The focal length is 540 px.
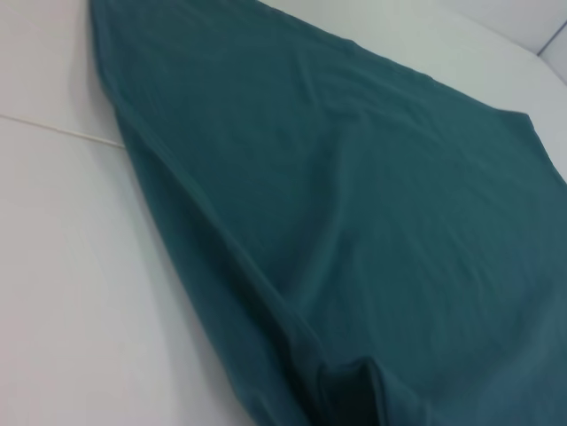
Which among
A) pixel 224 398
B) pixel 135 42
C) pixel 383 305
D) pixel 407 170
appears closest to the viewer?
pixel 224 398

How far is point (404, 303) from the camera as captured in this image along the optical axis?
32.6 centimetres

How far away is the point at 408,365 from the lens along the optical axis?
0.29 m

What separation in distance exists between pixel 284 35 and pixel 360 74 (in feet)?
0.28

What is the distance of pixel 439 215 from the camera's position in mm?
424

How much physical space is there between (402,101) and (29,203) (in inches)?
15.59

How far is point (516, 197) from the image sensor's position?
0.52m

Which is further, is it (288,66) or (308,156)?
(288,66)

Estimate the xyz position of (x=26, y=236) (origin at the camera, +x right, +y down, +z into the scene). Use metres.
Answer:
(-0.107, 0.008, 0.232)

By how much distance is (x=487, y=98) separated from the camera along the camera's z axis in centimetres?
70.1

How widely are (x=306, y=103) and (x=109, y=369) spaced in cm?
29.3

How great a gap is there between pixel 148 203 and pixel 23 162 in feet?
0.20

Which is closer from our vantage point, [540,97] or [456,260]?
[456,260]

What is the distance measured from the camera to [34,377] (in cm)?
19.4

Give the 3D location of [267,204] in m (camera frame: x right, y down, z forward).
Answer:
(-0.006, -0.007, 0.326)

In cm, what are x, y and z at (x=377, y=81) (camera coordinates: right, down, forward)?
(10.1, -13.7, 54.7)

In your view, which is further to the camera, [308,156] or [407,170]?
[407,170]

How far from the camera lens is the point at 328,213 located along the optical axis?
13.74 inches

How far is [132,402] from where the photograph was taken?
20.5 centimetres

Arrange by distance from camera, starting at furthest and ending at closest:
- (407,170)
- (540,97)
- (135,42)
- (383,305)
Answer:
(540,97) → (407,170) → (135,42) → (383,305)

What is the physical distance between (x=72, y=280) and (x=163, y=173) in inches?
3.58

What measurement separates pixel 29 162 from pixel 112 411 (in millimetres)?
129

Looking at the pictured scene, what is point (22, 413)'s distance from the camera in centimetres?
18.4
